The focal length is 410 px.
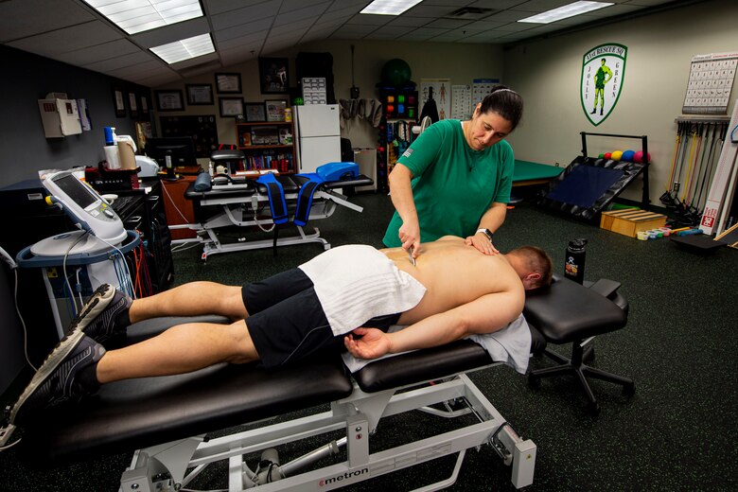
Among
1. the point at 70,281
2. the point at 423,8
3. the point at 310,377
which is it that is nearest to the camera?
the point at 310,377

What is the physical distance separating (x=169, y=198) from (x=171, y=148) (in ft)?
2.72

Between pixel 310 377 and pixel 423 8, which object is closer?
pixel 310 377

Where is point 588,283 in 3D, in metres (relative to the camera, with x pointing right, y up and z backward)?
(1.14, -0.19, -2.15)

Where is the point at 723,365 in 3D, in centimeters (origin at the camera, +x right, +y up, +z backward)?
(177, -60, -208)

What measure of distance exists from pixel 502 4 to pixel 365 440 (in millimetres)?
4514

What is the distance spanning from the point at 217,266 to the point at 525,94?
5.66m

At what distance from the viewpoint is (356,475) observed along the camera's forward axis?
1238 millimetres

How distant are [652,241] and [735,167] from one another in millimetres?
926

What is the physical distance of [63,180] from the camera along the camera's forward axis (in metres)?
1.65

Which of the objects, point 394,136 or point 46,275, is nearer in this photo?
point 46,275

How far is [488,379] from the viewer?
2014 mm

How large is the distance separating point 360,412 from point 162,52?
3.30 meters

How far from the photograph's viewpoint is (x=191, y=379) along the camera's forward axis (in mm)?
1144

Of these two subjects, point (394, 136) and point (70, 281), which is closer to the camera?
point (70, 281)

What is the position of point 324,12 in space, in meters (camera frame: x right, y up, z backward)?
(-0.40, 2.09, -3.72)

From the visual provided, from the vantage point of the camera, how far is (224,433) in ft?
5.65

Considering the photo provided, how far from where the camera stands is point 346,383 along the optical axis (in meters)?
1.13

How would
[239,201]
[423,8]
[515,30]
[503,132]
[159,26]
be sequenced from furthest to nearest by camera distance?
[515,30]
[423,8]
[239,201]
[159,26]
[503,132]

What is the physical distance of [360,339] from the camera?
123 cm

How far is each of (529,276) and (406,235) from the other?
20.4 inches

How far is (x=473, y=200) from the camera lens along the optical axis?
5.40 feet

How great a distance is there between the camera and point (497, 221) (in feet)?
5.56
